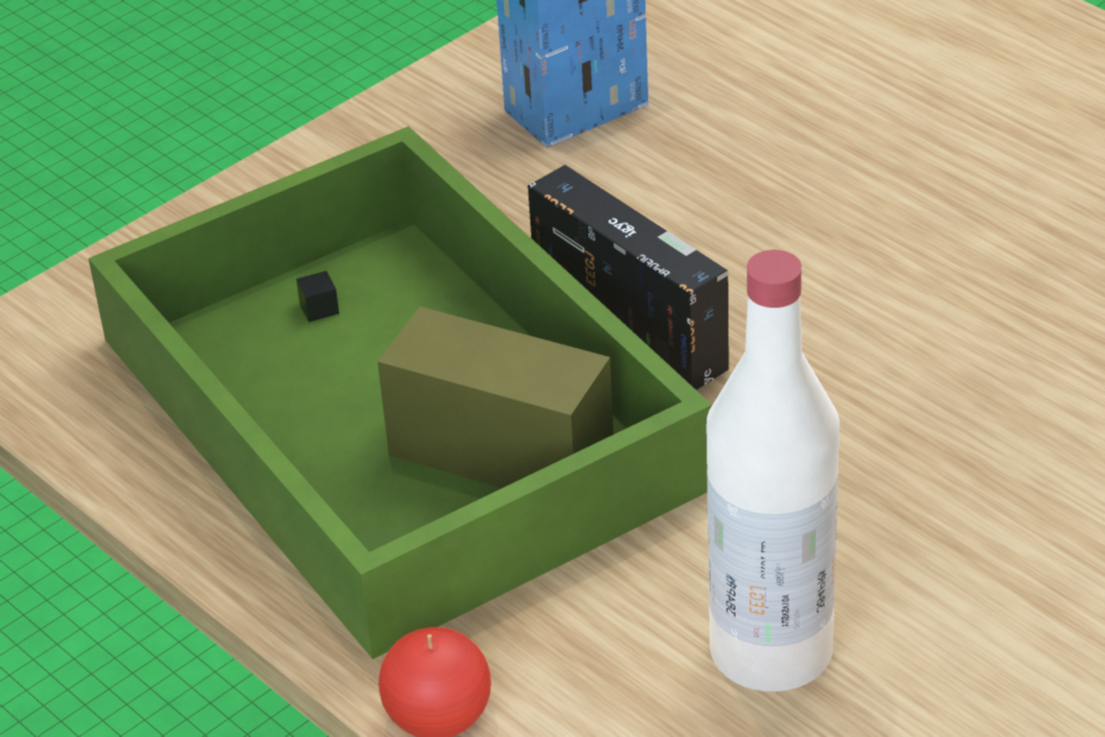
range to the bottle @ (772, 496) = 1.5 m
distance from camera to the block @ (489, 399) = 1.7 m
point (372, 584) compared to the cube @ (318, 296), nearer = point (372, 584)
the box @ (636, 272) z distance from camera = 1.8 m
point (760, 451) camera range = 1.5 m
